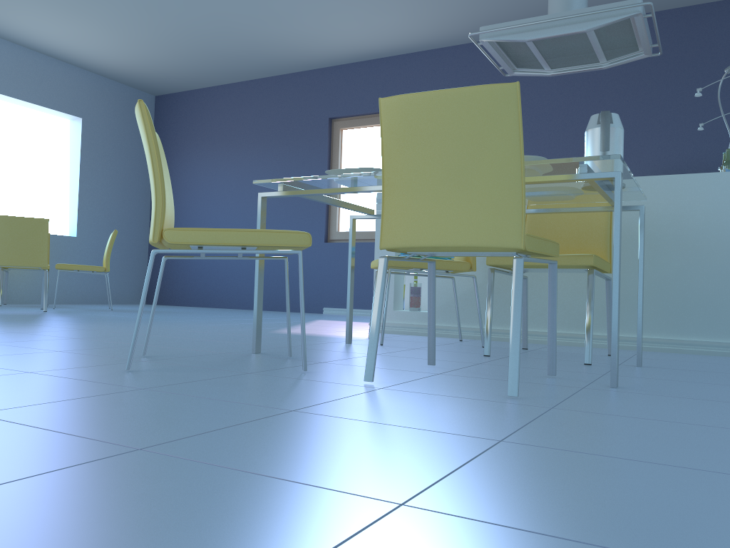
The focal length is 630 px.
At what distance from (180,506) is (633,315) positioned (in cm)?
268

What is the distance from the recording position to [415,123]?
151 centimetres

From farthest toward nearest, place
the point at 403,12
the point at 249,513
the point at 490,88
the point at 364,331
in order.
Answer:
the point at 403,12
the point at 364,331
the point at 490,88
the point at 249,513

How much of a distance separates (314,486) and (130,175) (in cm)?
723

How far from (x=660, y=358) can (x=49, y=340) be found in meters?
2.39

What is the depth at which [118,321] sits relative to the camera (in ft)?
12.5

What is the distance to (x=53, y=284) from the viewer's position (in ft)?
21.2

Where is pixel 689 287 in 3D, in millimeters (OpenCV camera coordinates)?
(1435, 58, 2799)

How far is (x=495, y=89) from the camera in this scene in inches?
55.6

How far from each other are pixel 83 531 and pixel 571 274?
2.79 metres

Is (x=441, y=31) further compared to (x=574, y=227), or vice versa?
(x=441, y=31)

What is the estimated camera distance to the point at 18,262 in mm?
4666

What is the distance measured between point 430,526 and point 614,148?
5.47ft

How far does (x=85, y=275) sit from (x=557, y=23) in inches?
218

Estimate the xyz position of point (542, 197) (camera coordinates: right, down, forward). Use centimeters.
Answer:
(62, -27, 223)

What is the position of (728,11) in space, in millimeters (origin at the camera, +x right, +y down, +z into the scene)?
(2708, -1958, 4713)

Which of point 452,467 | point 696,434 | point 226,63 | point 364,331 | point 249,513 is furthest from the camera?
point 226,63

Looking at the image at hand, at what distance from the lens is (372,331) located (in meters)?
1.56

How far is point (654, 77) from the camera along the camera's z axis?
494cm

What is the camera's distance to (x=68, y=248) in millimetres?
6604

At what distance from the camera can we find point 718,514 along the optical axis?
663 millimetres

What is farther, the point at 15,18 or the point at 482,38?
the point at 15,18
